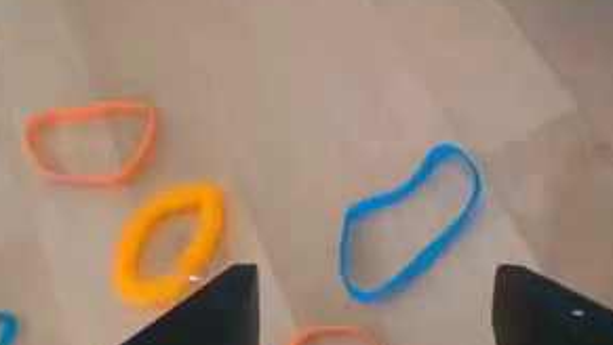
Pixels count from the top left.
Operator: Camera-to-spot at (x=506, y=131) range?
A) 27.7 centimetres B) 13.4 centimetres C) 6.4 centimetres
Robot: A) 27.7 centimetres
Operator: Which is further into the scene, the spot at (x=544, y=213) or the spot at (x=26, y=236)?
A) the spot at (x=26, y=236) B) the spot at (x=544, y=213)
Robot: A) the spot at (x=26, y=236)
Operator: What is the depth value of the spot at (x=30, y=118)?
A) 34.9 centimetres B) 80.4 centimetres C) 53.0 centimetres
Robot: A) 34.9 centimetres
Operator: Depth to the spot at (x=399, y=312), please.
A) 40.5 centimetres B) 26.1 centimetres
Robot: B) 26.1 centimetres
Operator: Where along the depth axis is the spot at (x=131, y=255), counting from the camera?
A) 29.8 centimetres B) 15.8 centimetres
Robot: A) 29.8 centimetres
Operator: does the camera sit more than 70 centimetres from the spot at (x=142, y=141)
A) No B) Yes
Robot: A) No
